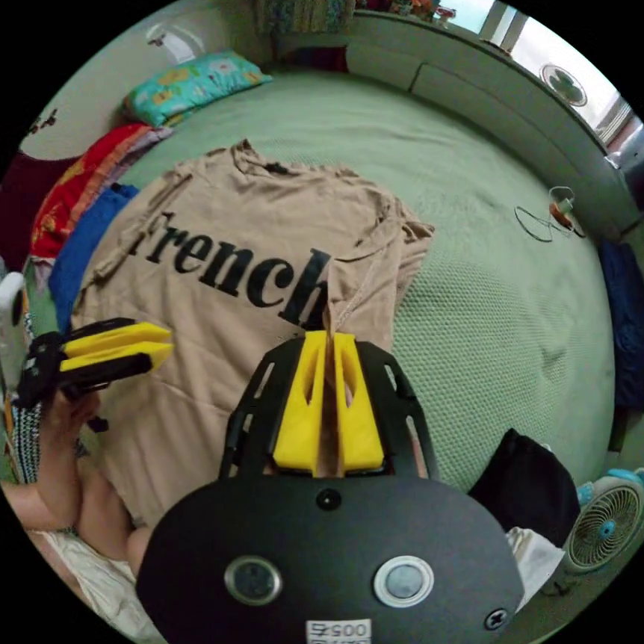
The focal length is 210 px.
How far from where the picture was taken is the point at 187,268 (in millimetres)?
262

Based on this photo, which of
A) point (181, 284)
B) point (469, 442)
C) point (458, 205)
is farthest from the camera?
point (458, 205)

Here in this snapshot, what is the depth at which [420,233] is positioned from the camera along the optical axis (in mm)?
276

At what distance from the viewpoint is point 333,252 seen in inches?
10.47

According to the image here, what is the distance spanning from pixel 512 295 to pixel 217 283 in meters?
0.475

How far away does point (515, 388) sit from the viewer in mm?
220

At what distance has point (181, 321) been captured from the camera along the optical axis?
0.246 meters

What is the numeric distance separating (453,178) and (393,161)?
159 mm

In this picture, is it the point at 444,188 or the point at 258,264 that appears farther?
the point at 444,188

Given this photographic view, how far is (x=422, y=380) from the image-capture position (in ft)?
0.731

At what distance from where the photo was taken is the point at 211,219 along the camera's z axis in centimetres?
28.6

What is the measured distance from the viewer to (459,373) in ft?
0.740

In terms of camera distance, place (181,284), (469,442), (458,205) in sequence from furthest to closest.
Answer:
(458,205) > (181,284) > (469,442)

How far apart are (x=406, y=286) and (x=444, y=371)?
11.9 cm

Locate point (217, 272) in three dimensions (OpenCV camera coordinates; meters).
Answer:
(-0.142, -0.069, 0.262)

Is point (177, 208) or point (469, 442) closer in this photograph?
point (469, 442)

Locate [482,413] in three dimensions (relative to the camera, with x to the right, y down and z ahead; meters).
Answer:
(0.216, 0.120, 0.211)

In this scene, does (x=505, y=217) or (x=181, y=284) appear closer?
(x=181, y=284)

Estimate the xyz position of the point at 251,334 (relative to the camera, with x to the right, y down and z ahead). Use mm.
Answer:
(-86, 14, 245)

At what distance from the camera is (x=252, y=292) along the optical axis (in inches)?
10.08

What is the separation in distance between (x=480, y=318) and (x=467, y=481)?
236 millimetres

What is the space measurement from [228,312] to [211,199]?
216 millimetres

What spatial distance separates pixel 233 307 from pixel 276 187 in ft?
0.679
